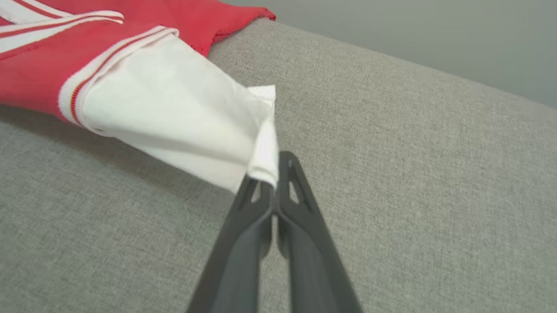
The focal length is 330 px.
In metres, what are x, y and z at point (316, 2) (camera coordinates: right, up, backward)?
(0.058, 0.230, -0.479)

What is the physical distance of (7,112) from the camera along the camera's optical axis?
0.203 meters

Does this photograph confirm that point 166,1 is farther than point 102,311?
Yes

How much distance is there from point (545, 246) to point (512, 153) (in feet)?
0.242

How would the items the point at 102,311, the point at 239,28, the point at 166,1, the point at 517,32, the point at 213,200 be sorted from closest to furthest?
the point at 102,311
the point at 213,200
the point at 166,1
the point at 239,28
the point at 517,32

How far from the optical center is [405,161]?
237mm

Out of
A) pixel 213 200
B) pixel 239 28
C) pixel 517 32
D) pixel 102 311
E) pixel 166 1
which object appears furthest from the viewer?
pixel 517 32

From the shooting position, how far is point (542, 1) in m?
0.376

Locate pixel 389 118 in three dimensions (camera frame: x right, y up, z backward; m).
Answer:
(0.086, 0.030, -0.260)

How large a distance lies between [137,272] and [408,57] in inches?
18.59

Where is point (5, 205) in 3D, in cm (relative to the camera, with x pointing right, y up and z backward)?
(-15.0, -2.7, -17.4)

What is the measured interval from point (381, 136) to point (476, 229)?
84 millimetres

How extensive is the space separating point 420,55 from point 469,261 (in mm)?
367

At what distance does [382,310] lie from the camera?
0.180m

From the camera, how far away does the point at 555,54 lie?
0.417 m

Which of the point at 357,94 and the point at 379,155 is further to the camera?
the point at 357,94

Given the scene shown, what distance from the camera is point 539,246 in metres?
0.219

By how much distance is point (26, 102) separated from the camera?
181mm

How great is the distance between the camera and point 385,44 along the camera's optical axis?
0.493m

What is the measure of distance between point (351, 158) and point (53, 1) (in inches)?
10.00

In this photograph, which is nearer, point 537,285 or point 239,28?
point 537,285

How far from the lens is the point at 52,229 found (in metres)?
0.173

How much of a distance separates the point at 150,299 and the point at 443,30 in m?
0.471
